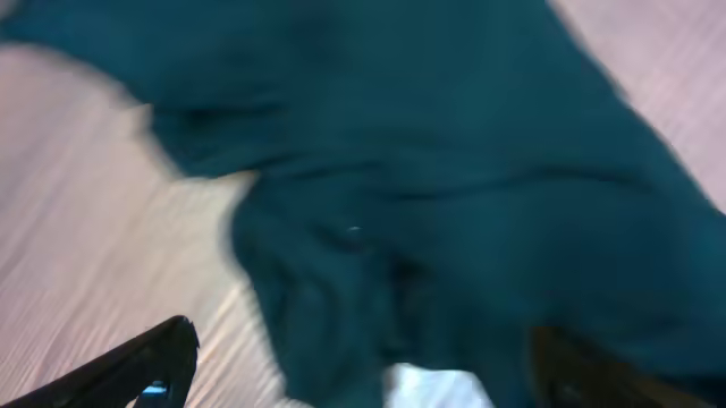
| the spot at pixel (x=504, y=65) depth (from camera) | 9.5 inches |
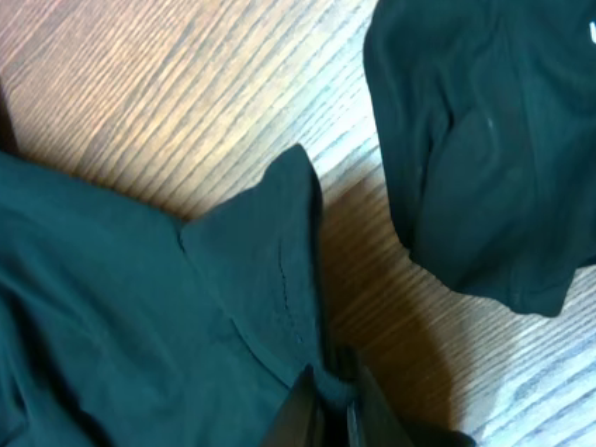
| the spot at pixel (x=340, y=68) depth (from camera) | 10.0 inches |
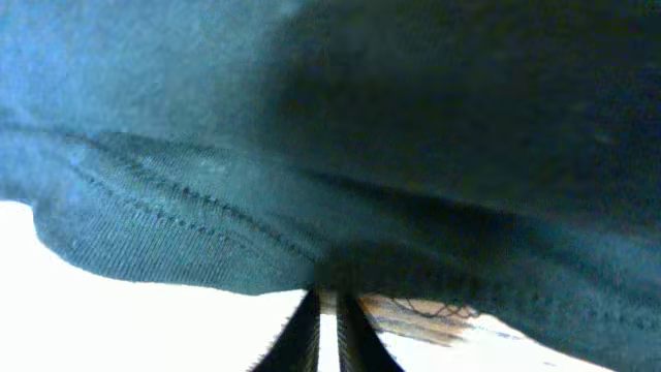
| the spot at pixel (x=201, y=264) depth (from camera) | 4.2 inches |
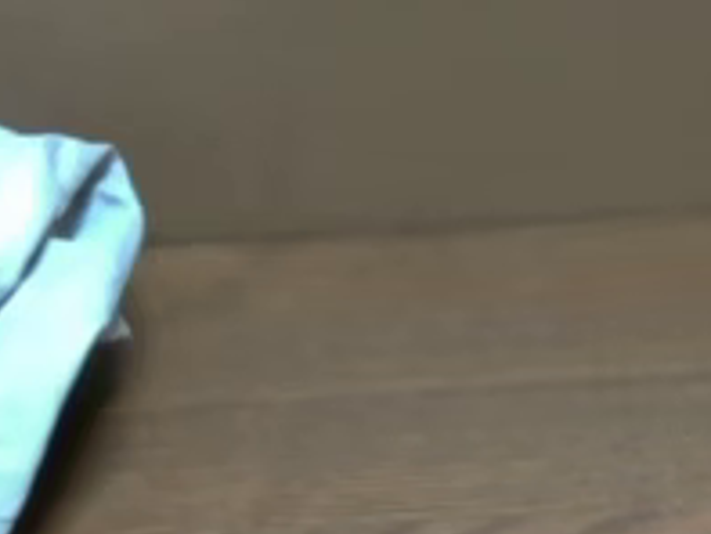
| the spot at pixel (x=489, y=521) depth (from camera) | 15.7 inches |
